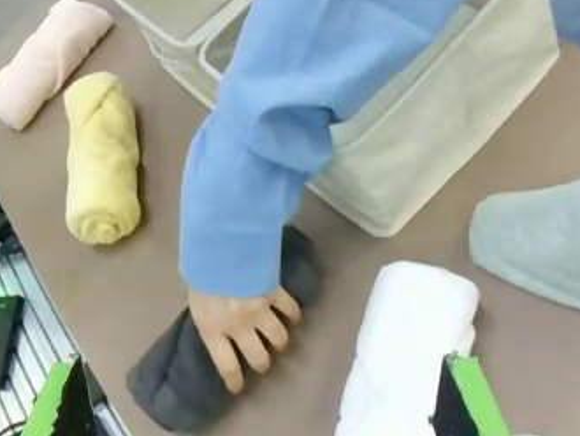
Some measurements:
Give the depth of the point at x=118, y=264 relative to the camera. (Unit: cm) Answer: 69.9 cm.
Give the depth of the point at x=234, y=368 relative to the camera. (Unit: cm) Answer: 52.1 cm.
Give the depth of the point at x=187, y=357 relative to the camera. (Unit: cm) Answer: 52.5 cm.
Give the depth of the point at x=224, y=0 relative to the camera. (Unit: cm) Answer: 83.2 cm.
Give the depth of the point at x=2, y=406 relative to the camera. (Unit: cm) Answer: 84.3 cm.
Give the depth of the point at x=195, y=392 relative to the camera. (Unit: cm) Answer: 51.7 cm.
